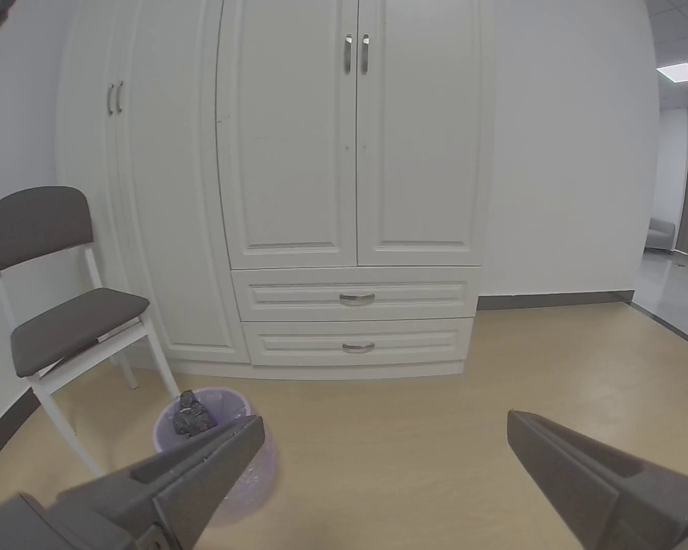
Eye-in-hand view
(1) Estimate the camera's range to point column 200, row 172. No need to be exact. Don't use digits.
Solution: Seventy-two centimetres.
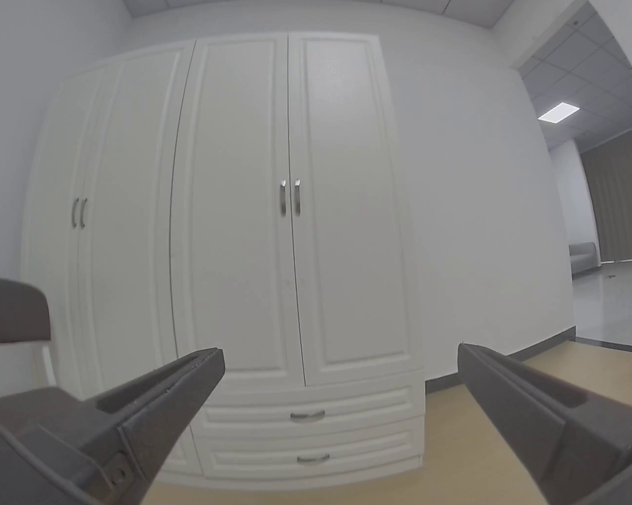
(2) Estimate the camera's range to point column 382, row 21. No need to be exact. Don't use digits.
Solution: One hundred forty-two centimetres.
